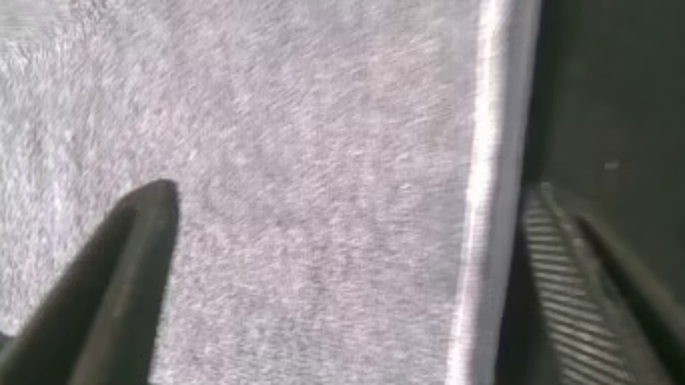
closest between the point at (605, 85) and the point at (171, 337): the point at (605, 85)
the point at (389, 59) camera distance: 19.2 cm
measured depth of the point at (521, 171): 19.2 cm
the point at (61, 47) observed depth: 23.0 cm
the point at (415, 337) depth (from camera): 20.5 cm
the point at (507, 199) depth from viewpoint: 19.1 cm
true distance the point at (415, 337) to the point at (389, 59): 8.5 cm
